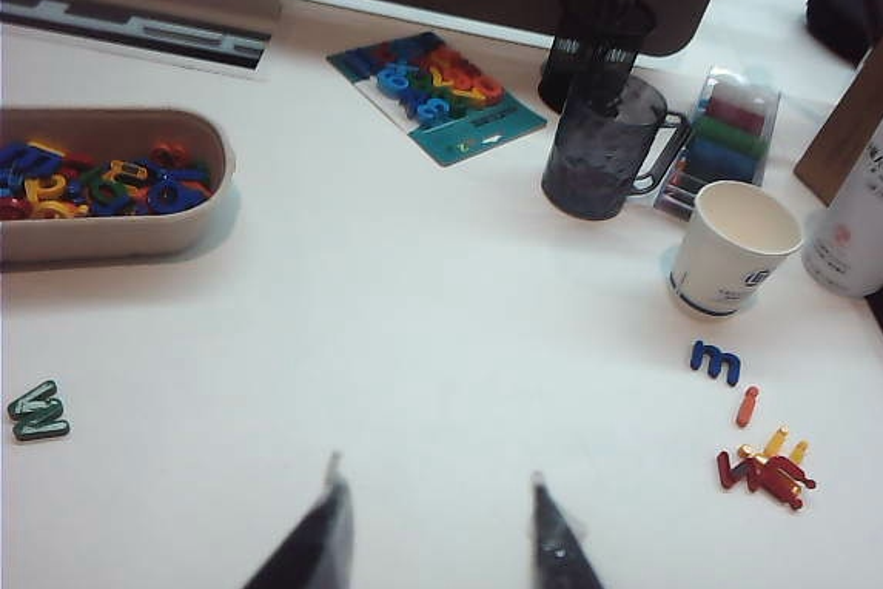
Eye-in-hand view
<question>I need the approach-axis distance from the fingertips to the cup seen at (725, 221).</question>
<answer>37.2cm</answer>
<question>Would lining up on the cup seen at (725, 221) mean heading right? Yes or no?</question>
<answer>yes</answer>
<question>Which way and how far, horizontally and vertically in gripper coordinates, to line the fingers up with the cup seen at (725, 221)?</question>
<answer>16.2cm to the right, 18.4cm down</answer>
